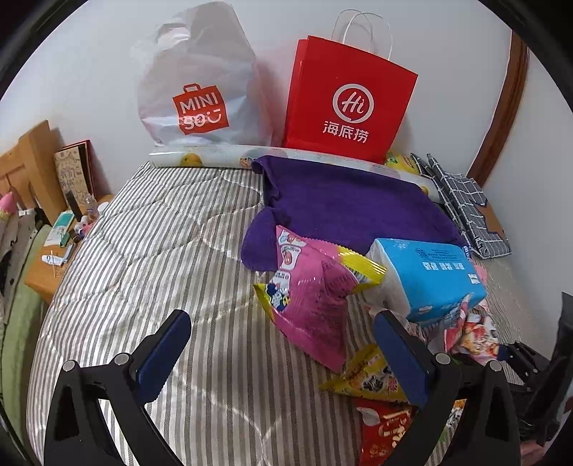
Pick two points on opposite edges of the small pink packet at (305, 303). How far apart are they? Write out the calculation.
True span ~ 7.1 cm
Opposite edges: (283, 333), (337, 261)
Span in the image = sqrt((337 - 283)**2 + (333 - 261)**2) = 90 px
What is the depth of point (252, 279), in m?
0.218
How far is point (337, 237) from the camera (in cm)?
27.6
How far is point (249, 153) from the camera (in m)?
0.349
